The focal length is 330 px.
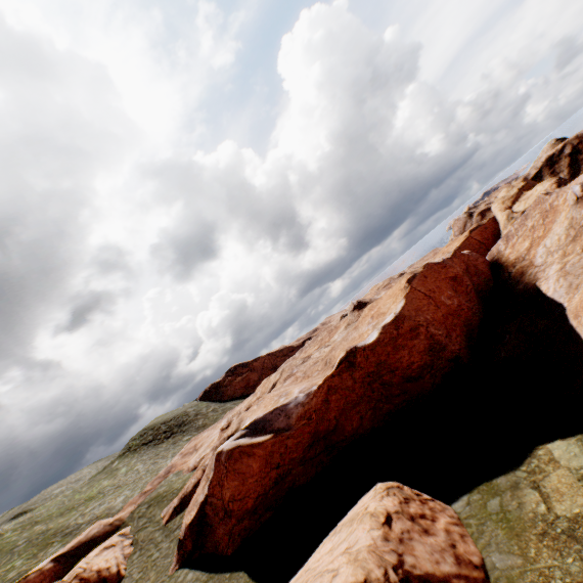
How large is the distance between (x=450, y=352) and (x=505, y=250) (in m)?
20.2

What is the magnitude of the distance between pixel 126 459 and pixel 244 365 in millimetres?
26385

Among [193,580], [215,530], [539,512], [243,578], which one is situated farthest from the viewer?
[215,530]

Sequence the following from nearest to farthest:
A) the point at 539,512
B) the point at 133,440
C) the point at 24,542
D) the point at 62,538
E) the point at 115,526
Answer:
the point at 539,512 → the point at 115,526 → the point at 62,538 → the point at 24,542 → the point at 133,440

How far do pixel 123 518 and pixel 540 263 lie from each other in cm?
4628

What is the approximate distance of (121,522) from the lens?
97.0ft

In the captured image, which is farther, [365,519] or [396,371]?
[396,371]

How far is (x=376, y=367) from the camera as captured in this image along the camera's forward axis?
24.1 meters

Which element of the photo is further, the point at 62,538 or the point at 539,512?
the point at 62,538

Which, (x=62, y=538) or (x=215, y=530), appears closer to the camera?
(x=215, y=530)

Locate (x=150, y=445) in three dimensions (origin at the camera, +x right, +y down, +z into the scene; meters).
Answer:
(-23.76, 26.18, 54.49)

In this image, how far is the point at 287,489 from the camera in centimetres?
2183

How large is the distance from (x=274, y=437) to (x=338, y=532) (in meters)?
7.51

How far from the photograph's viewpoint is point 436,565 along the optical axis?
11344mm

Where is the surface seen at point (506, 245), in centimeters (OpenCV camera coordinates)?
(2548, -525, 3912)

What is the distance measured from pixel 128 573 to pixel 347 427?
60.7 ft

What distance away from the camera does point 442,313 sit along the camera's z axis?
27.3m

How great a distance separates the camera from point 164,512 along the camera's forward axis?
91.1 feet

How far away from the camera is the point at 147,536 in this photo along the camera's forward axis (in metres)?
26.0

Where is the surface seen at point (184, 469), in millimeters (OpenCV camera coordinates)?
(-11706, 19666, 35305)

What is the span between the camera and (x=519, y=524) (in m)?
12.7

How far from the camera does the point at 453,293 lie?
3013cm

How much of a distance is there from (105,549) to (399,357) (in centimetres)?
2693
